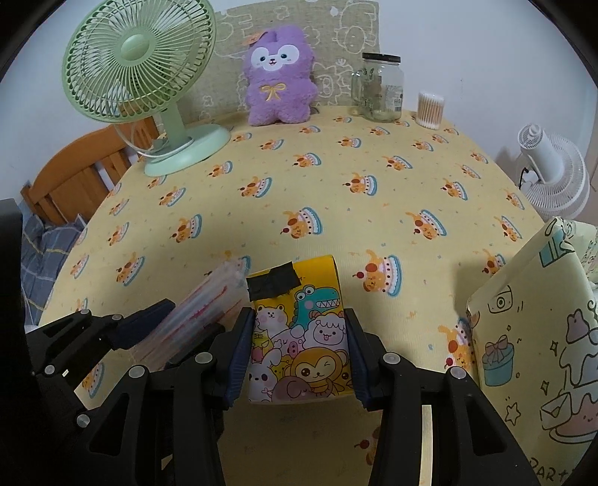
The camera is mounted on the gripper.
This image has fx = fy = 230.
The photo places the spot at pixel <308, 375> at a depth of 8.8cm.
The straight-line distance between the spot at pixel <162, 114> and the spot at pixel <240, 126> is 16.2cm.
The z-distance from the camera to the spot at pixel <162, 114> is 27.9cm.
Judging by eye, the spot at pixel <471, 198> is 20.7cm from the camera.
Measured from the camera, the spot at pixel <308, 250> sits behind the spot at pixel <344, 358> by 9.2cm.
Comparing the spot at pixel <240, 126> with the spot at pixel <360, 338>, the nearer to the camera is the spot at pixel <360, 338>.
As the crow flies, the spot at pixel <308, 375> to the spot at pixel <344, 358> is 1.7cm.
